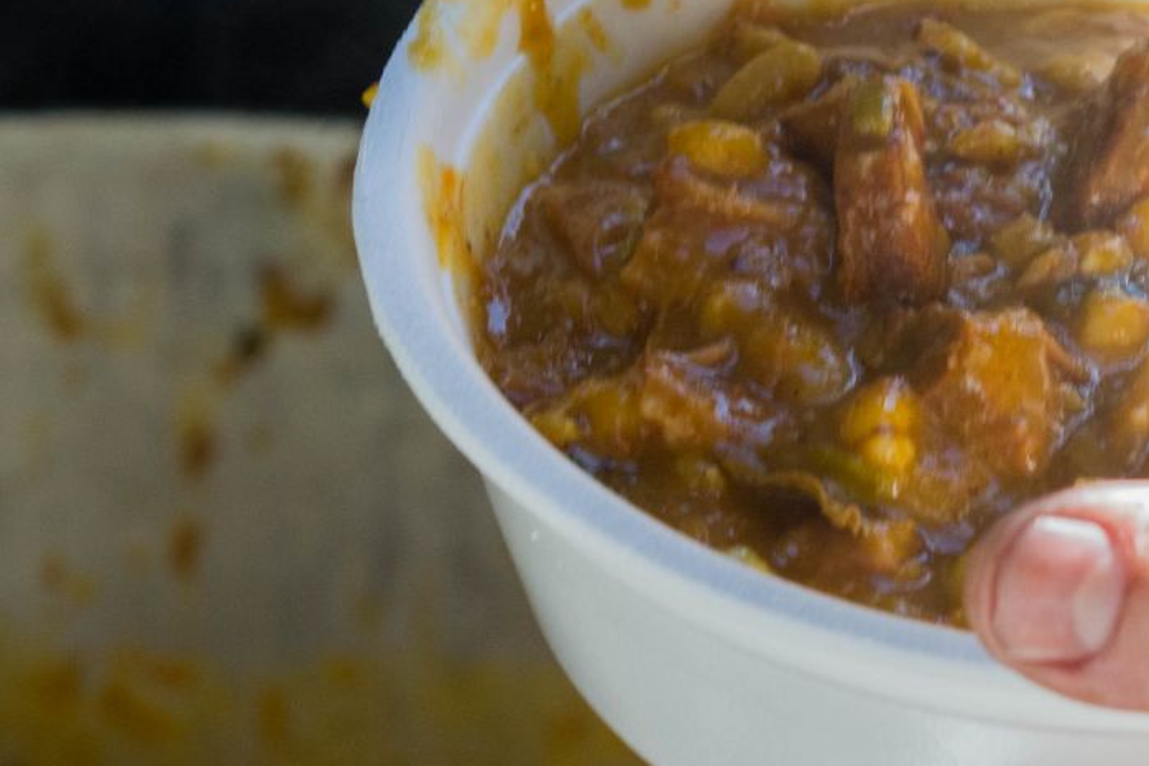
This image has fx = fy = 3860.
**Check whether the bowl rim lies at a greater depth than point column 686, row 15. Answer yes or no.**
No

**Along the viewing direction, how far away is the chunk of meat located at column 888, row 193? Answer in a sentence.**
The depth is 42.3 centimeters.

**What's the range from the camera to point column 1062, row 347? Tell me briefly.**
Around 41.7 centimeters.

